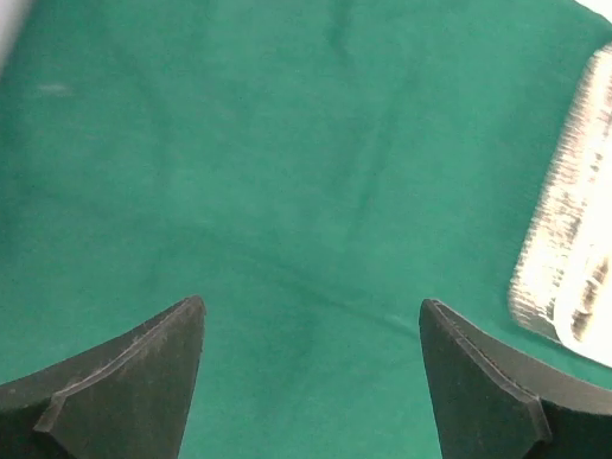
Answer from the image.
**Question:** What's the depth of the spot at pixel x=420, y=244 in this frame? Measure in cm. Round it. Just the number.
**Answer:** 35

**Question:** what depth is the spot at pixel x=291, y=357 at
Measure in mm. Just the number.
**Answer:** 333

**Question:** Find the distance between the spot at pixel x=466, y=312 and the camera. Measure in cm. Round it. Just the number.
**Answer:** 35

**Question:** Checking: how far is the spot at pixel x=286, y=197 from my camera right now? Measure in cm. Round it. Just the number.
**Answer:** 33

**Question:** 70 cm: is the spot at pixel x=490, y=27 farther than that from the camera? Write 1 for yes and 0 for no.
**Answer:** 0

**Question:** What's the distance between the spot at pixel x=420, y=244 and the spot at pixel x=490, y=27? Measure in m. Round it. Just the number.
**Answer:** 0.18

